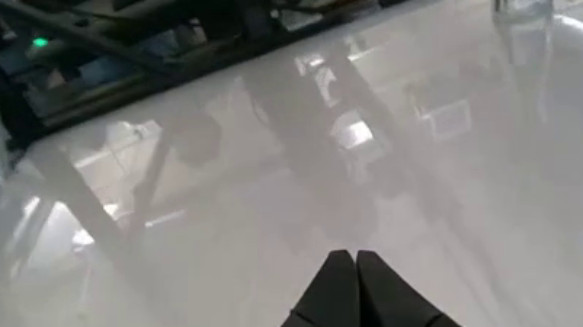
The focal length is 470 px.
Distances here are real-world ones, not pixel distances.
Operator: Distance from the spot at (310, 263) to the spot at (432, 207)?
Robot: They're about 8.4 cm apart.
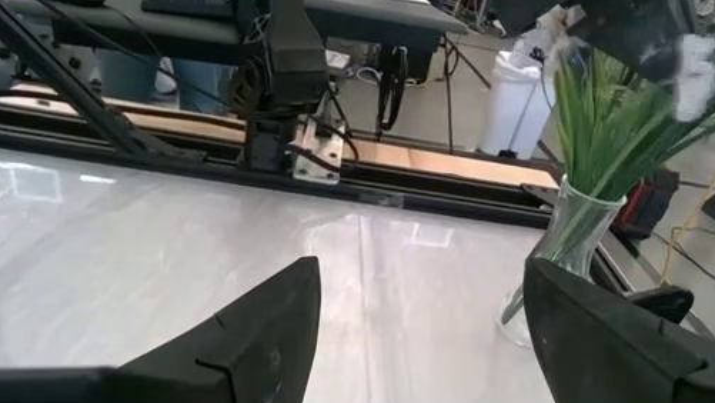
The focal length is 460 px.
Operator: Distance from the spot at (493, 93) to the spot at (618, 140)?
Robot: They're about 260.3 cm apart.
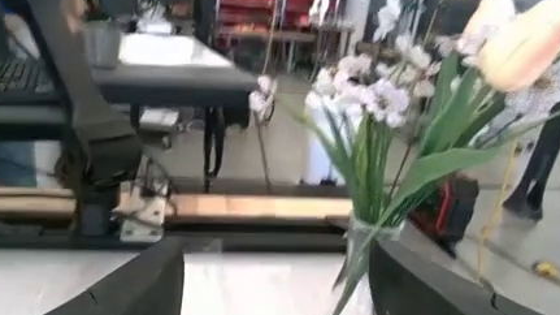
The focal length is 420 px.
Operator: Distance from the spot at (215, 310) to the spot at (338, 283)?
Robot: They're about 14.4 cm apart.
